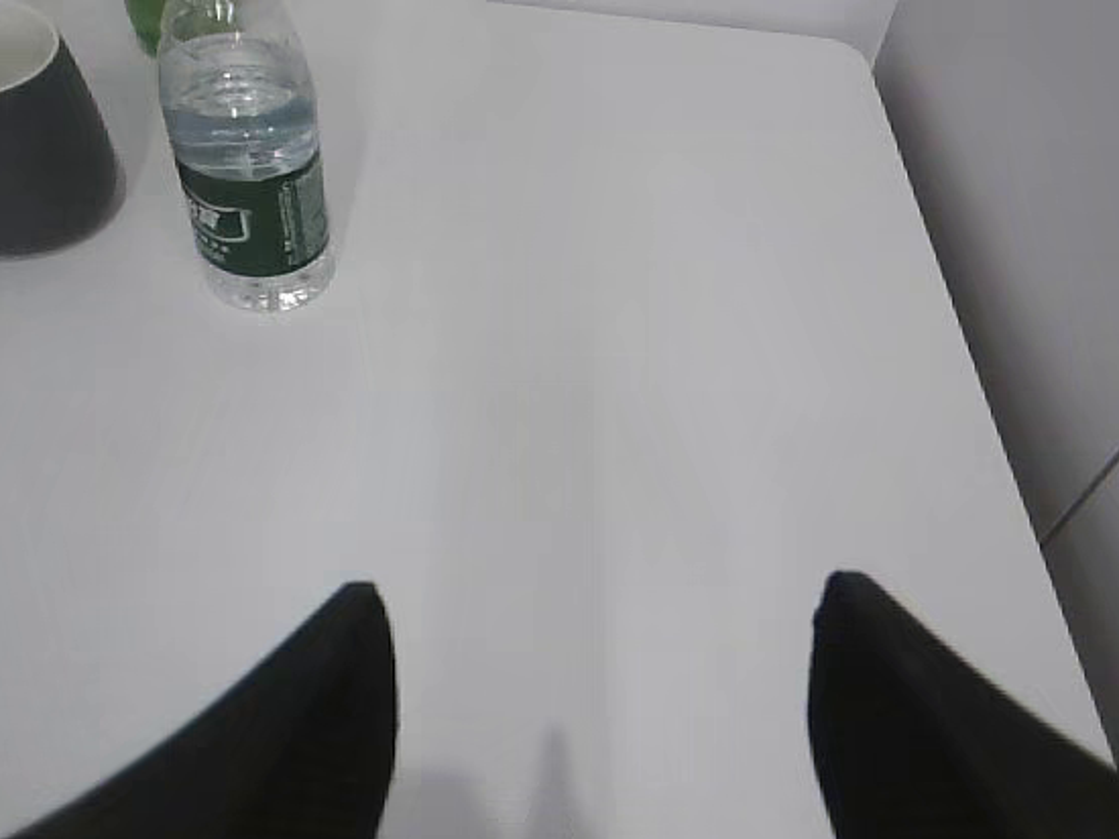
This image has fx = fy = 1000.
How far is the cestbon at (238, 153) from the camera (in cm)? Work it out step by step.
Actual span: about 5.4 cm
Endpoints: (175, 164), (319, 139)
Span in the image = sqrt((319 - 175)^2 + (164 - 139)^2) = 146 px
Depth = focal length * actual span / span in the image = 1000 * 5.4 / 146 = 37.0 cm
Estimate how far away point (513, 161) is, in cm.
53.6
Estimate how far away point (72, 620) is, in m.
0.354
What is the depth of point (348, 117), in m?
0.540
